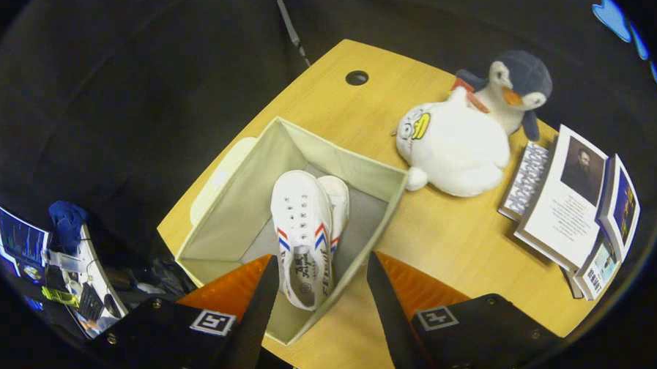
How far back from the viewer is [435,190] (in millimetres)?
409

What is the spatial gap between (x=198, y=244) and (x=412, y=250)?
33.4 centimetres

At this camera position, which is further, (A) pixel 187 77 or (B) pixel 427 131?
(A) pixel 187 77

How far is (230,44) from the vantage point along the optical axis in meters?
0.689

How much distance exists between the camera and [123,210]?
31.14 inches

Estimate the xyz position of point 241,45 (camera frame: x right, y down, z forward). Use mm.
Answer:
(-332, -602, 724)

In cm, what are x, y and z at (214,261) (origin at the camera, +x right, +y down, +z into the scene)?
(-18.2, 14.7, 34.3)

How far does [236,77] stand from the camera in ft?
2.721

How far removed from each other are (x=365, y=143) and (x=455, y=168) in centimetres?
20.7

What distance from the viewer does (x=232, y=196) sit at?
314mm

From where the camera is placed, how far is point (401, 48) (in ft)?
1.888

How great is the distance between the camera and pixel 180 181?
96.8cm

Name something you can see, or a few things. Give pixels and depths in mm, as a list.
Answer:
- wooden table (453, 242): 365 mm
- white plush toy (453, 147): 319 mm
- storage box (226, 212): 319 mm
- penguin toy (516, 88): 242 mm

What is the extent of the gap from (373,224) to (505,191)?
0.268 m

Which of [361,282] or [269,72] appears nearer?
[361,282]

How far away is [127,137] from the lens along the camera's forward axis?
2.070 ft

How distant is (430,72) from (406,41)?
0.137 meters

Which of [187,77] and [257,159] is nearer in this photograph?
[257,159]
